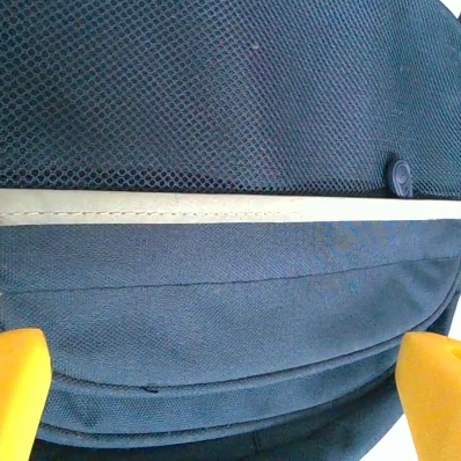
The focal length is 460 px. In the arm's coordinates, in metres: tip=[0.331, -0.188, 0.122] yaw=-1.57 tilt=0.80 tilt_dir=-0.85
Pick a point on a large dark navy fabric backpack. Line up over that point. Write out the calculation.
Large dark navy fabric backpack: pixel (136, 118)
Where the gripper would land: (116, 306)
Error right in the image ≈ 0.003 m
Error up in the image ≈ 0.055 m
Image right, in the arm's axes = (cos(yaw), sin(yaw)) = (cos(-1.57), sin(-1.57)) = (0.001, -1.000)
Image up, in the arm's axes = (-sin(yaw), cos(yaw)) = (1.000, 0.001)
Move = error right × image right + error up × image up = 0.003 × (0.001, -1.000) + 0.055 × (1.000, 0.001) = (0.055, -0.003) m
Target = tip + move = (0.331, -0.188) + (0.055, -0.003) = (0.386, -0.191) m
Length of the move = √(0.055² + (-0.003)²) = 0.055 m
Lined up before moving (within 0.02 m)? 0.055 ≥ 0.02, so no
